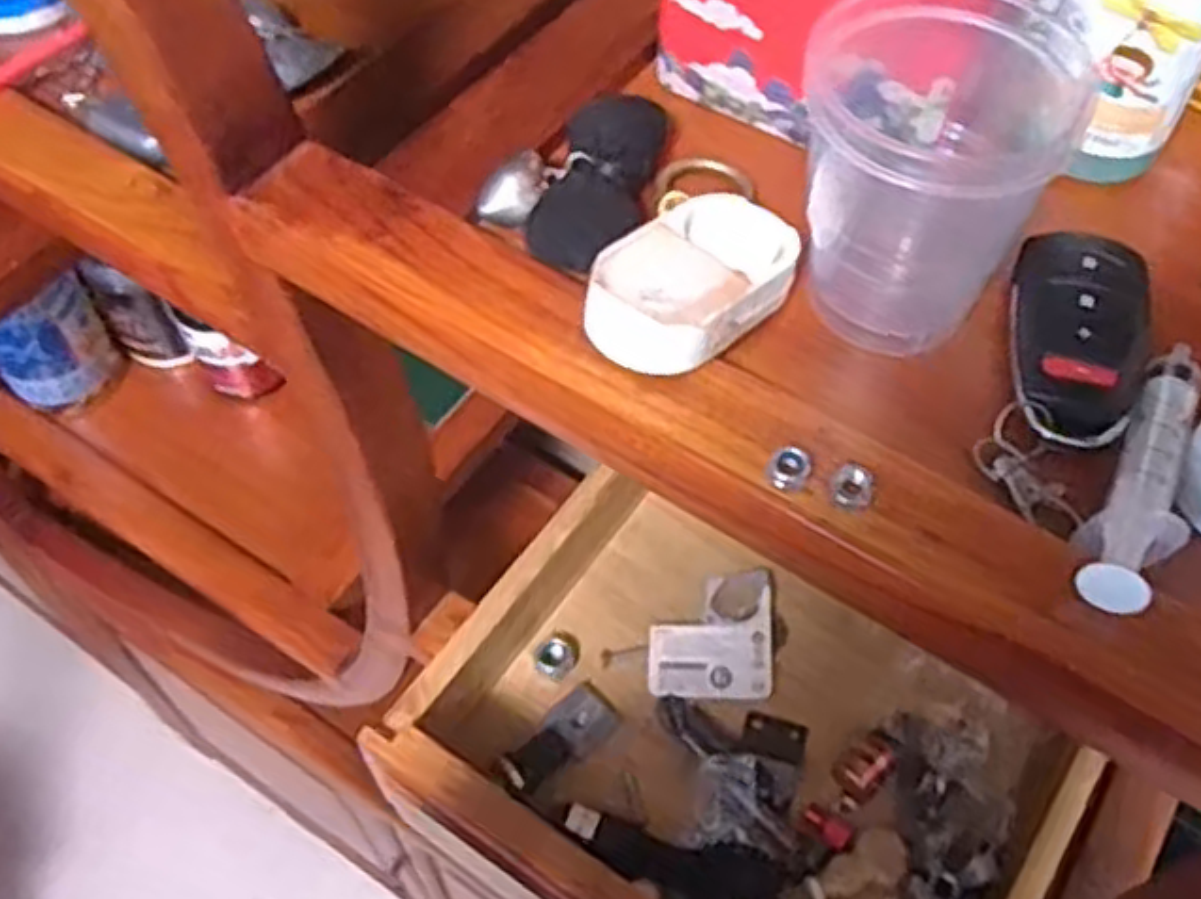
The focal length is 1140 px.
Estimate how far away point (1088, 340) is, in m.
0.284
